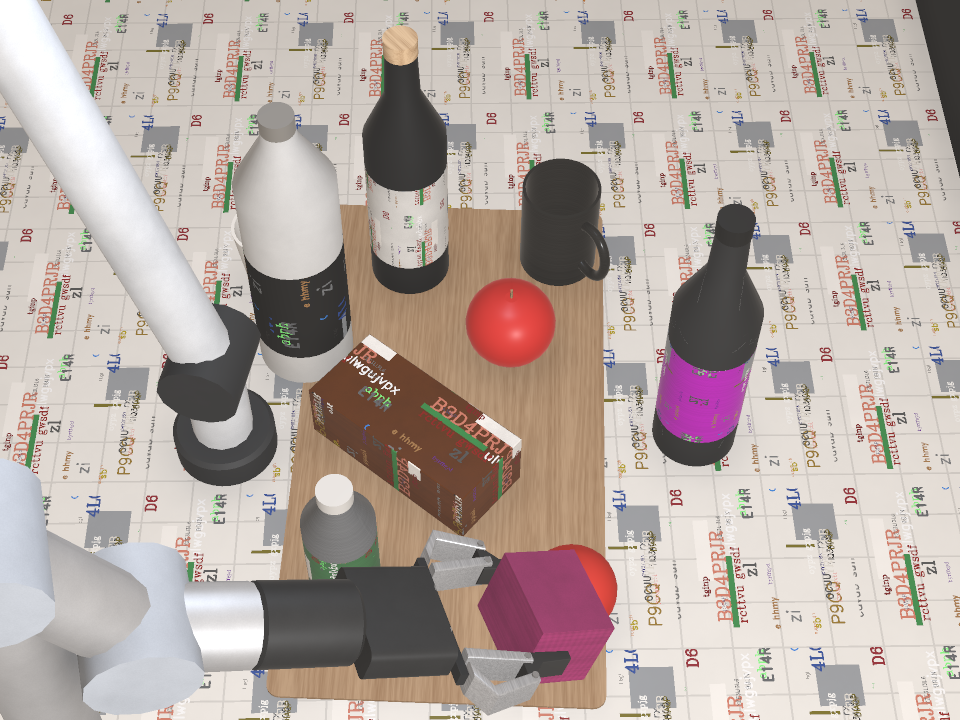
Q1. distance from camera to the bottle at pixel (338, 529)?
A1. around 1.29 m

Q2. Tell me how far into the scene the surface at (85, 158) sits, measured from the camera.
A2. around 1.17 m

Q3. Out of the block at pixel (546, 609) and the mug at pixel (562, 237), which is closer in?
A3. the block

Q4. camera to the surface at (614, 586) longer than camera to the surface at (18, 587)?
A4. yes

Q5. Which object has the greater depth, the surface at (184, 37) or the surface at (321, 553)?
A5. the surface at (184, 37)

